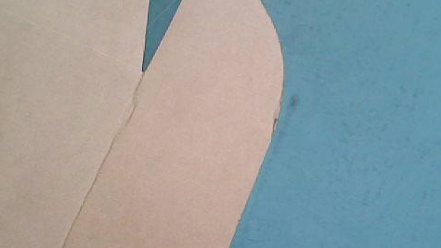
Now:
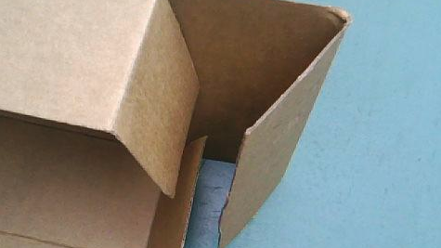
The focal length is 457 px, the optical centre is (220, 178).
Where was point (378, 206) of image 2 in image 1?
[412, 213]
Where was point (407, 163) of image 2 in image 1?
out of view
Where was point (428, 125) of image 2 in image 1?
out of view
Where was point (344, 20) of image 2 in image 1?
out of view
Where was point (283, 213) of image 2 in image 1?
[294, 209]
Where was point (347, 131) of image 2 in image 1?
[385, 114]
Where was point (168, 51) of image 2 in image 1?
out of view
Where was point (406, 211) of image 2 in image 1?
out of view
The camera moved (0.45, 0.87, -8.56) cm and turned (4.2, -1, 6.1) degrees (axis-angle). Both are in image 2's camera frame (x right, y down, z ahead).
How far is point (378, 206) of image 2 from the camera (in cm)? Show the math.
In image 1: (412, 213)
Lens distortion: small
Without the rotation = (412, 213) rotated by (-4.2, 1, -6.1) degrees = (427, 226)
Disparity in x = 427 − 378 = 49 px
Pixels from centre = 427 − 220 = 207 px
Depth = (focal length × move right − pixels from centre × move ahead) / disparity = (457 × 0.45 − 207 × (-8.56)) / 49 = (205.65 − (-1771.92)) / 49 = 1977.57 / 49 = 40.4 cm
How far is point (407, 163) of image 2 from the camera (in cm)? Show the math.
In image 1: out of view, so can't triangulate
Depth ≈ 41.4 cm
